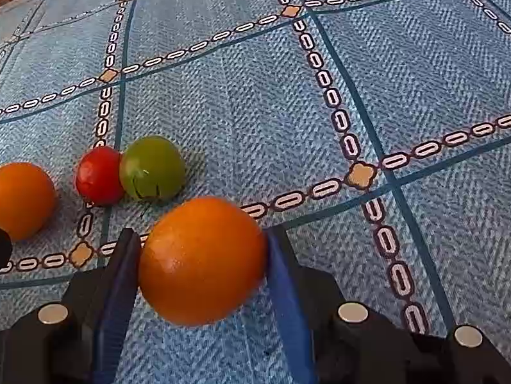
1. will need to grip the green fruit at (x=150, y=164), how wide is it
Use metres.
About 0.028 meters
2. If you measured straight from the blue bedspread at (x=351, y=74) to the red tomato at (x=97, y=181) with a ruler, what would you get, in metres?
About 0.134 meters
3. Estimate how far from the lens the orange at (x=204, y=253) is. Use metres.
About 0.103 meters
4. Find the real distance, not the image one, between the green fruit at (x=150, y=164) and the orange at (x=204, y=253). Use metres.
About 0.065 meters
